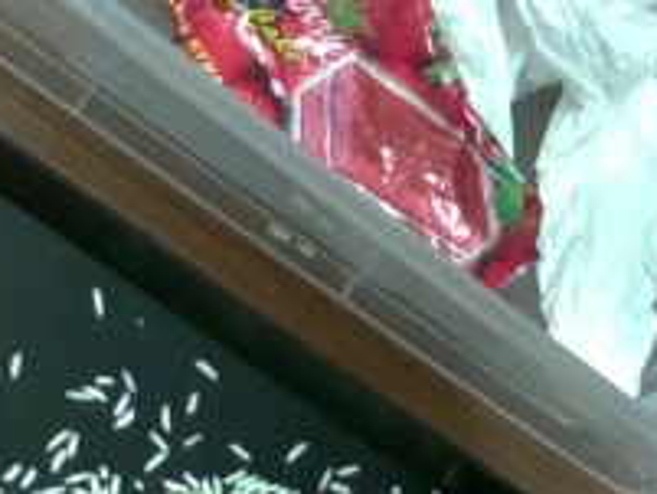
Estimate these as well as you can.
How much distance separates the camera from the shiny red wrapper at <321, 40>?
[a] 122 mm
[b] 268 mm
[b]
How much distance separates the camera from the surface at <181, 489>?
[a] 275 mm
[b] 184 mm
[a]
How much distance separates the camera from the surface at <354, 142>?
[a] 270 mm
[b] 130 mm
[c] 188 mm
[a]
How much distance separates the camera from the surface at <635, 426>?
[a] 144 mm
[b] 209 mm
[b]
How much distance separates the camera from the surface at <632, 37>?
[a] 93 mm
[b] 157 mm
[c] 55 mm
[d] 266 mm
[d]
